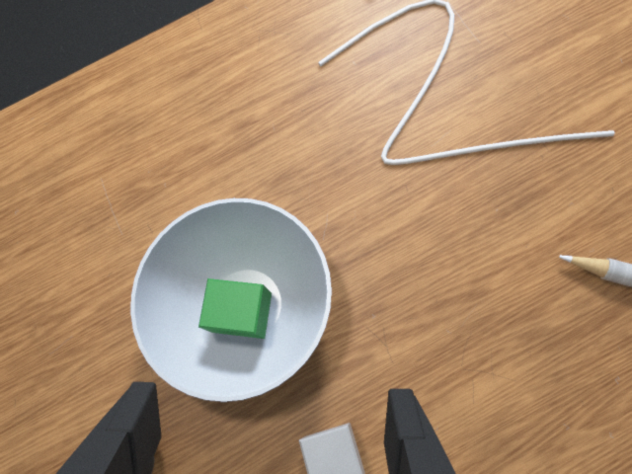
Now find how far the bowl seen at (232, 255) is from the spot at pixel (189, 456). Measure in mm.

161

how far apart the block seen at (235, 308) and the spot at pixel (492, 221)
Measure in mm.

221

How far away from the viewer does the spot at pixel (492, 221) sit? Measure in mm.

417

